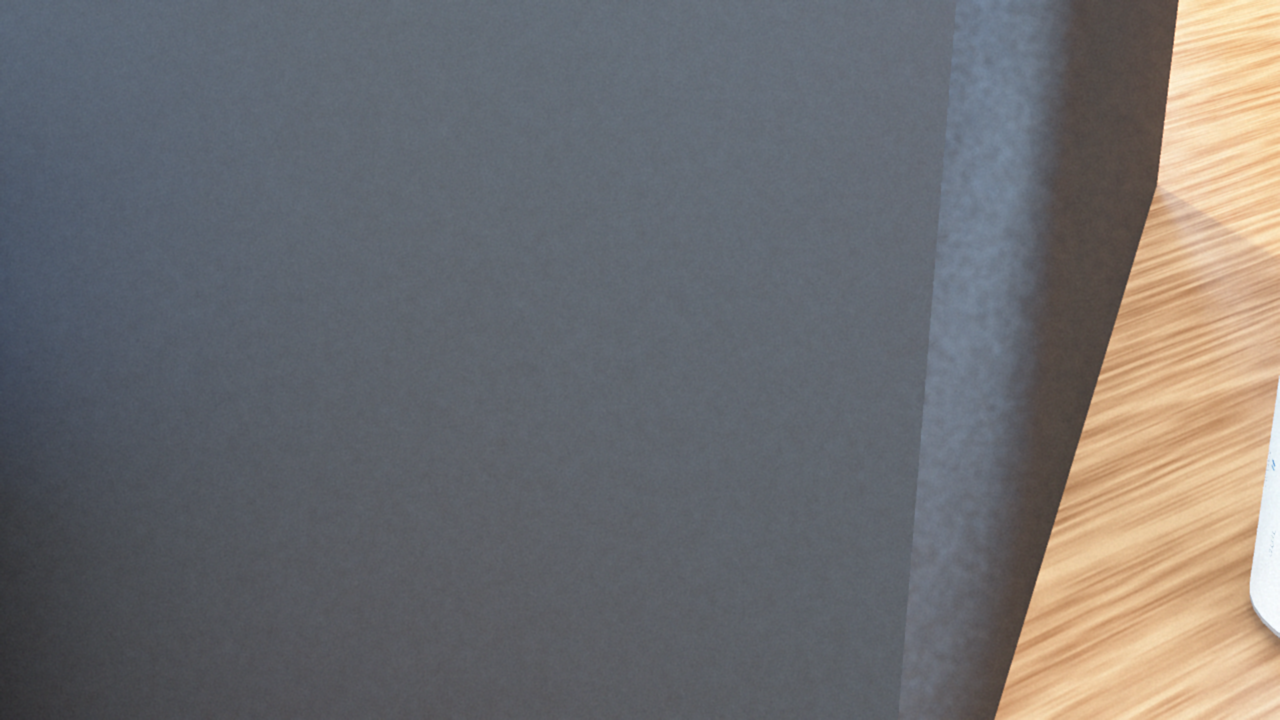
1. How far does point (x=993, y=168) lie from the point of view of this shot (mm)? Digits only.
302
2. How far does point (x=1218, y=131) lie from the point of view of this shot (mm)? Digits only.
711
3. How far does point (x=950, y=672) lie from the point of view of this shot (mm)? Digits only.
334
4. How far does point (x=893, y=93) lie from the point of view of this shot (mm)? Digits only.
258
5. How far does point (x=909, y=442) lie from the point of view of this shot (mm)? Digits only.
272
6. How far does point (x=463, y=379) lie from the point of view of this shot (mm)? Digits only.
286
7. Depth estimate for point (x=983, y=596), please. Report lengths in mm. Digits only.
363
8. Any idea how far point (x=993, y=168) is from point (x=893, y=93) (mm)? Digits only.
48
